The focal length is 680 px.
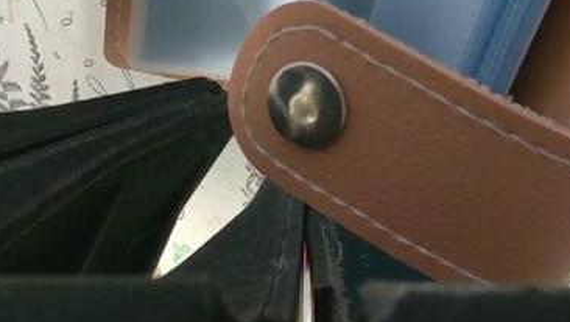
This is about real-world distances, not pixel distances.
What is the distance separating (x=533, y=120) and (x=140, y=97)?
10.3 centimetres

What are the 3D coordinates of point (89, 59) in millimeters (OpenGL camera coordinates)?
(-65, 34, -225)

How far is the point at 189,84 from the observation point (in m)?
0.16

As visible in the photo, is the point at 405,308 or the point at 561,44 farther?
the point at 561,44

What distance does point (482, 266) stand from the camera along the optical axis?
7.3 cm

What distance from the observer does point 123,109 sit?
144 mm

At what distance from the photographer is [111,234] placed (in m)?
0.14

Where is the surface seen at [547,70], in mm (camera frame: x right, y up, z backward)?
(35, 12, -87)

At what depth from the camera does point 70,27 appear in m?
0.22

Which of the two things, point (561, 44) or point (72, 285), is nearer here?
point (72, 285)

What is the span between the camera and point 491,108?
0.211ft

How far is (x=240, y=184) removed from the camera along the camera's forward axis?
0.681 feet

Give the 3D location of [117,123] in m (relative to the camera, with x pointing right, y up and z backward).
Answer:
(-0.034, 0.008, -0.140)

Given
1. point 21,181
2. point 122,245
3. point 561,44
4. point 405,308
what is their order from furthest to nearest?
point 122,245, point 21,181, point 561,44, point 405,308

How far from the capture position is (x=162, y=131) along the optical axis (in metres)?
0.14

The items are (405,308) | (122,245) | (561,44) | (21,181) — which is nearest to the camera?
(405,308)

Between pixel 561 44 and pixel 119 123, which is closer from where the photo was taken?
pixel 561 44

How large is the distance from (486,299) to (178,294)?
0.01 metres

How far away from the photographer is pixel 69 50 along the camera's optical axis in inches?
9.00

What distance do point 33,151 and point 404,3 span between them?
74 millimetres

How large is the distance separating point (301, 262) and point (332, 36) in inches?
1.38

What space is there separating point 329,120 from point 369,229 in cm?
1.4

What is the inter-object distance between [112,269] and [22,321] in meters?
0.12
